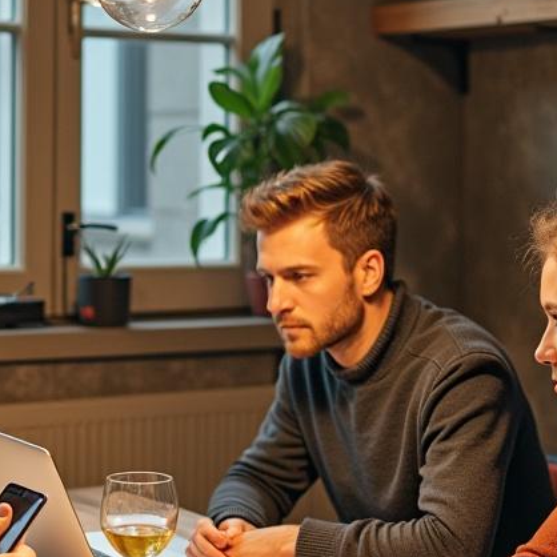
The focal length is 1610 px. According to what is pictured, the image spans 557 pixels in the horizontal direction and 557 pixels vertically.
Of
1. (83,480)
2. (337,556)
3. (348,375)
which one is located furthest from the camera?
(83,480)

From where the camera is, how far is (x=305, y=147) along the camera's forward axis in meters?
4.07

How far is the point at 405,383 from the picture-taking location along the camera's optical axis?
2.62 m

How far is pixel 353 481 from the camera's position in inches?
107

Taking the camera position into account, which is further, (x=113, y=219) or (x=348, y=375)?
(x=113, y=219)

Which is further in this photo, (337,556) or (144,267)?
(144,267)

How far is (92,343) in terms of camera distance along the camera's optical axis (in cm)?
391

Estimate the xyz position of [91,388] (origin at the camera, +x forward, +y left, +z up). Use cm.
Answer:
(396, 46, -27)

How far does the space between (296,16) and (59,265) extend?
0.96 meters

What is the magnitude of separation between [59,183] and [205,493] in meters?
0.88

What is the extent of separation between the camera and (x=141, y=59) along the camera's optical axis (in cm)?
429

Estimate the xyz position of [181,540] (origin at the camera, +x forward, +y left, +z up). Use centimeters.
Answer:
(260, 16, -42)

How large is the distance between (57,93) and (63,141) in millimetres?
121

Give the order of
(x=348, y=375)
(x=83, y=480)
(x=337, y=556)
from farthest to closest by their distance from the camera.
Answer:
(x=83, y=480)
(x=348, y=375)
(x=337, y=556)

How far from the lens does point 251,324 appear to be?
4.18 m

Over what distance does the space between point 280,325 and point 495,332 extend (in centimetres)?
192

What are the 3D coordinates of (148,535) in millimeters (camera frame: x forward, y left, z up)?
(2020, 163, -323)

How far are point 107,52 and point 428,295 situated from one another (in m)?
1.15

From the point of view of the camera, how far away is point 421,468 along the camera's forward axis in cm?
246

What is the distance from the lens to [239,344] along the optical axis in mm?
4171

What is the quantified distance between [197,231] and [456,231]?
2.88 feet

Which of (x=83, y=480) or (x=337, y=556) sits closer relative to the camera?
(x=337, y=556)

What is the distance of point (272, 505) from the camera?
2.79 metres
